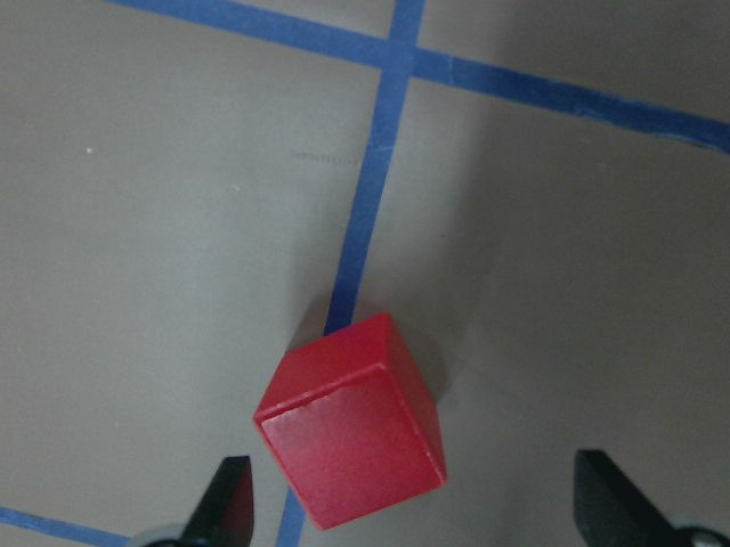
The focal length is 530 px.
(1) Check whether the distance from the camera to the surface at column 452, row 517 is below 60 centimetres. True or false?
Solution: True.
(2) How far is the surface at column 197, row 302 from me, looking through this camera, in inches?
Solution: The camera is 8.4 inches from the surface at column 197, row 302.
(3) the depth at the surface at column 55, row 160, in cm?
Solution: 19.9 centimetres or so.
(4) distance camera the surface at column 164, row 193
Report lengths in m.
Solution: Maybe 0.201 metres.
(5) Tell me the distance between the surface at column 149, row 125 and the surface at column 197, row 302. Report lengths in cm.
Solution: 6.9 centimetres
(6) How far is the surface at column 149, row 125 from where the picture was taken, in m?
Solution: I'd say 0.194 metres.
